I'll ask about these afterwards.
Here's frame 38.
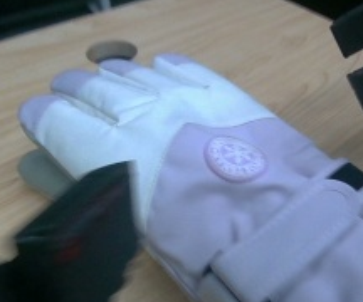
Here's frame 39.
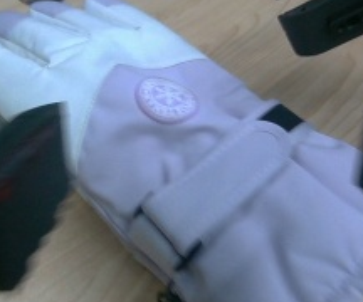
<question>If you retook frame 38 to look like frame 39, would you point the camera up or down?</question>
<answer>down</answer>
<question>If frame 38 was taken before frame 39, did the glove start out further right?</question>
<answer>yes</answer>
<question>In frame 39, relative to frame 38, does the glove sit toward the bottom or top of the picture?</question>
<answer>top</answer>
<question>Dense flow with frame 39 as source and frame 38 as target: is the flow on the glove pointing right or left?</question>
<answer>right</answer>
